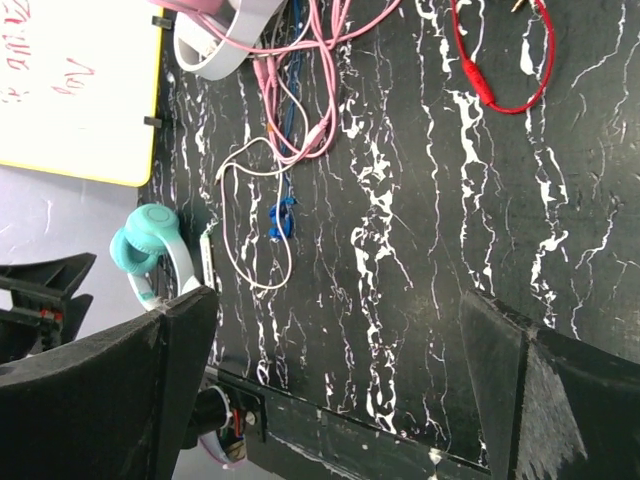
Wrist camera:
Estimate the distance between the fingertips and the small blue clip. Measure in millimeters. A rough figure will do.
396 mm, roughly.
